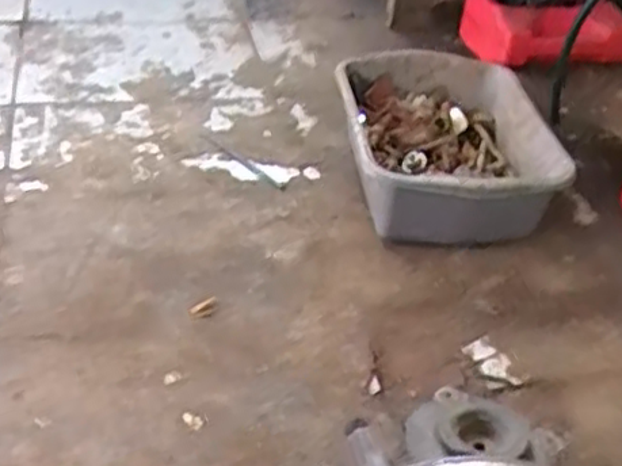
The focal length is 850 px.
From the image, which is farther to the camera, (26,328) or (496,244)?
(496,244)

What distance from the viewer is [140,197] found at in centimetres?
105.9

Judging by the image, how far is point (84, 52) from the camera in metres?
1.270

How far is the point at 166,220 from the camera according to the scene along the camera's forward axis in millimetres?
1028

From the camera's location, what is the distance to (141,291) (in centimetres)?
92.5

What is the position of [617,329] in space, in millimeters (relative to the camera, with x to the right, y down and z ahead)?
(334, 106, 933)

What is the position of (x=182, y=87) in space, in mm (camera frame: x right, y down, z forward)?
(-187, -212, 1229)

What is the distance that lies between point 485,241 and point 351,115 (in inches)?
9.27

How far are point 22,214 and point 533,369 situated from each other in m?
0.613

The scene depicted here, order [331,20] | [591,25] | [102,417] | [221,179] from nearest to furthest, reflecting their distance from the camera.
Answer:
[102,417]
[221,179]
[591,25]
[331,20]

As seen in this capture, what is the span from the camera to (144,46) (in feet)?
4.276

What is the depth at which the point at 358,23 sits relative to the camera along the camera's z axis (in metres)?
1.400

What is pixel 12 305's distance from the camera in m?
0.897

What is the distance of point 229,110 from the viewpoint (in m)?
1.213

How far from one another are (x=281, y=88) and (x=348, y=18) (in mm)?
227

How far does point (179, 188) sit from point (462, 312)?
15.29 inches

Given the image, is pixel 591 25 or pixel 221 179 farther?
pixel 591 25

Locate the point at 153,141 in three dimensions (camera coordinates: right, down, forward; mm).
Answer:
(-212, -124, 1141)

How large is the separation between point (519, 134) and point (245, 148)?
36.0 centimetres

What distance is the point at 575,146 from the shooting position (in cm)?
118.5

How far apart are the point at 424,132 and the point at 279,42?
38.6 centimetres

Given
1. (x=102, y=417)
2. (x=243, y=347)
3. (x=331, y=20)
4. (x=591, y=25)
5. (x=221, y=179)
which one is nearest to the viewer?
(x=102, y=417)

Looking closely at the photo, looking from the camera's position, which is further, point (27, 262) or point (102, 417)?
point (27, 262)
